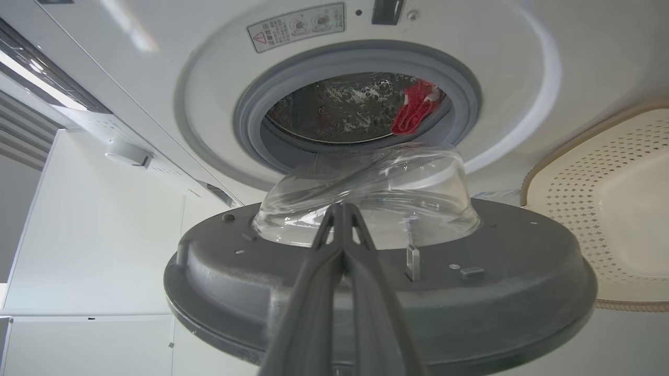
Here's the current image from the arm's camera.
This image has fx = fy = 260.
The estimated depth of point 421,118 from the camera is 402 millimetres.
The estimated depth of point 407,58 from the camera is 213 millimetres.
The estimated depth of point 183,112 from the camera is 261 millimetres.
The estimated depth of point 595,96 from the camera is 227 millimetres.
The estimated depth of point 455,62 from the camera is 220 millimetres.
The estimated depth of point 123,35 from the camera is 174 millimetres.
